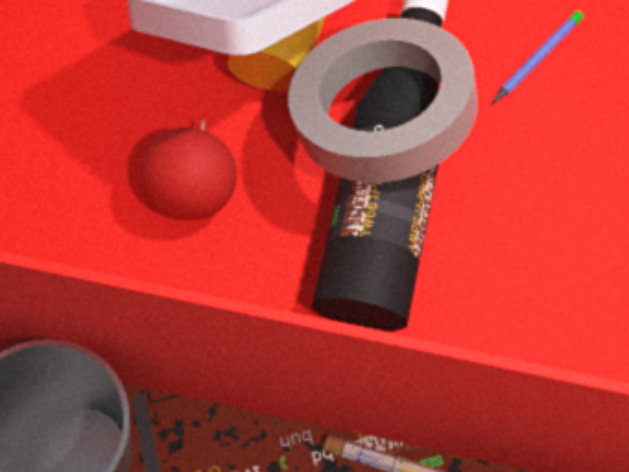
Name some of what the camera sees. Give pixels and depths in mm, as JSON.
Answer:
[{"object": "bottle", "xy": [382, 211], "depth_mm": 652}, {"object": "pencil", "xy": [415, 471], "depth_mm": 652}]

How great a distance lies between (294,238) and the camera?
709 millimetres

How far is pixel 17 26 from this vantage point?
2.496ft

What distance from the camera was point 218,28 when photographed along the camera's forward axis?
58.4cm

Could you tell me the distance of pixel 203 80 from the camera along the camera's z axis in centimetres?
74.8

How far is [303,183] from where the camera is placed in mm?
723

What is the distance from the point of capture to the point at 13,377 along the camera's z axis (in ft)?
1.967
